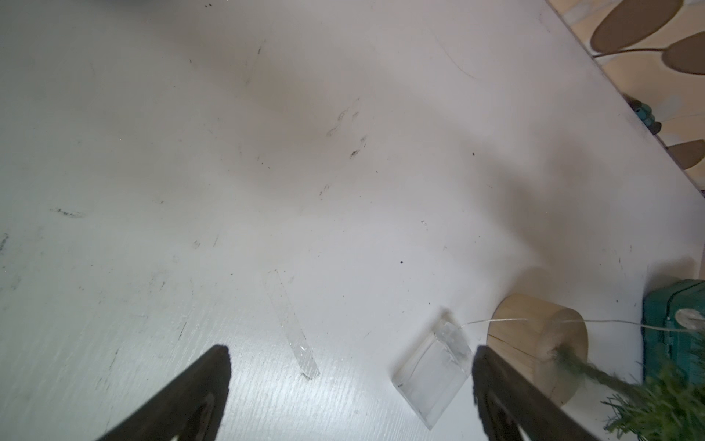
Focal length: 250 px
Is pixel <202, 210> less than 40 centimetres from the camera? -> Yes
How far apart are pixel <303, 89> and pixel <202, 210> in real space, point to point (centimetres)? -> Around 11.2 centimetres.
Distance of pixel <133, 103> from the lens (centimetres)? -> I'd say 15.2 centimetres.
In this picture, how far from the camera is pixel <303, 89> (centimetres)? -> About 19.0 centimetres.
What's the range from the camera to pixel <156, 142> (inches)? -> Approximately 6.2 inches.
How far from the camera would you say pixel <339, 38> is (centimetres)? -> I'd say 20.1 centimetres.
